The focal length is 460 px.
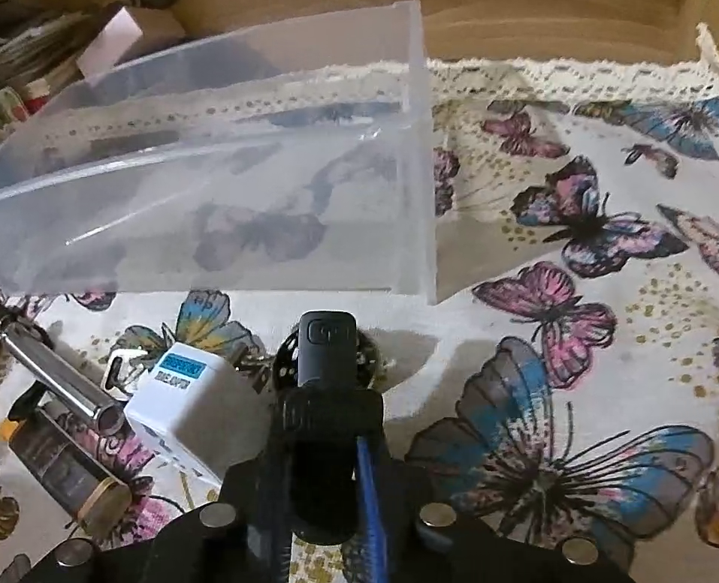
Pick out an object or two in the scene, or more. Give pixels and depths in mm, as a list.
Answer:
- butterfly cloth (596, 455): 122 mm
- gold cap (70, 470): 133 mm
- white plug adapter (194, 410): 118 mm
- metal cylinder (62, 377): 164 mm

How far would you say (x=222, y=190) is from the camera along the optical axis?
0.151m

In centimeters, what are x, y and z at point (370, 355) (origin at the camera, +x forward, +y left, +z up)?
(16.0, -0.4, -2.2)

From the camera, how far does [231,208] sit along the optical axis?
0.157 m

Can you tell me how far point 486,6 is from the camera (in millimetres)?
315

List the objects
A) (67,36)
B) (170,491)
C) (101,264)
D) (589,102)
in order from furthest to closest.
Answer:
(67,36)
(589,102)
(101,264)
(170,491)

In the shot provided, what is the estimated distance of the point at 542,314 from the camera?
0.164 m

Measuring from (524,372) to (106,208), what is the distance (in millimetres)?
167

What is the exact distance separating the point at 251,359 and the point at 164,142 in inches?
9.32

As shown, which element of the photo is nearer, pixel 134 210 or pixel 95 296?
pixel 134 210

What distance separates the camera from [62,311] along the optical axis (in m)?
0.207

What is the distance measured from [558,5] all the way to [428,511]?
383 millimetres

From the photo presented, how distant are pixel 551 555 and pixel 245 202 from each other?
13.8 centimetres

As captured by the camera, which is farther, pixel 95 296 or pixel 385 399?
pixel 95 296

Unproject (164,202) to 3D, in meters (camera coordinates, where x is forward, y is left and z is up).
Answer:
(0.157, 0.071, 0.033)

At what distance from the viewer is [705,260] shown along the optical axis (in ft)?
0.539

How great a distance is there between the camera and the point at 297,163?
0.139 meters

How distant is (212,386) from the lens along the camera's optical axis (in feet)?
0.404
